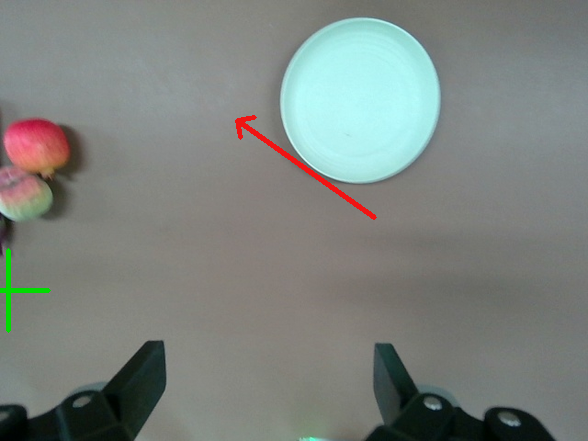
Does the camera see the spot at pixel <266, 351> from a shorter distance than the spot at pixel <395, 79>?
no
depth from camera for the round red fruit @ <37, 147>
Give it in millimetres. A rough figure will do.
Looks like 488 mm.
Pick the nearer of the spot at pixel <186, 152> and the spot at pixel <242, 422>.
The spot at pixel <186, 152>, it seems.
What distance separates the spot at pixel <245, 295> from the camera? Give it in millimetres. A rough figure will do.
That's 596 mm.
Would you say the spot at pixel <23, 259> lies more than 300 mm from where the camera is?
yes
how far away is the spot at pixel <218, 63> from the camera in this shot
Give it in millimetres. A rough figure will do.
I'd say 522 mm.
